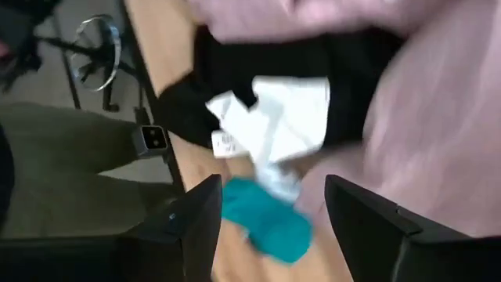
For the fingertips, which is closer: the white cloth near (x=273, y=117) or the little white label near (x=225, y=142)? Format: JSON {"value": "white cloth"}
